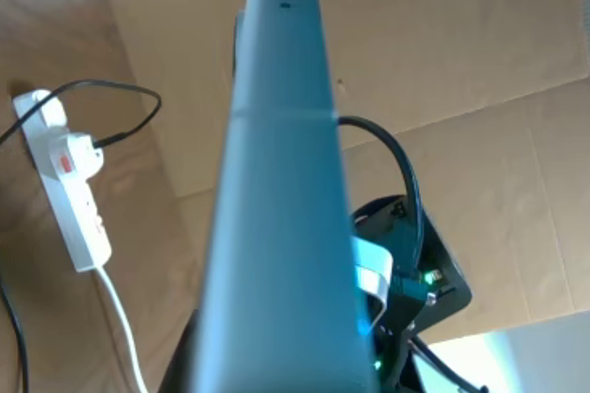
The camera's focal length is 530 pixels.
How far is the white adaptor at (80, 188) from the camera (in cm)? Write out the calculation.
True size ≈ 19.5 cm
Endpoints: (47, 101), (107, 259)
Size in pixels = √((107 − 47)² + (259 − 101)²) = 169 px
Depth = focal length × true size / size in pixels = 530 × 19.5 / 169 = 61.2 cm
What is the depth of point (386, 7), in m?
0.898
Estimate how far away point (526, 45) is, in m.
0.878
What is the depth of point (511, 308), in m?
0.964
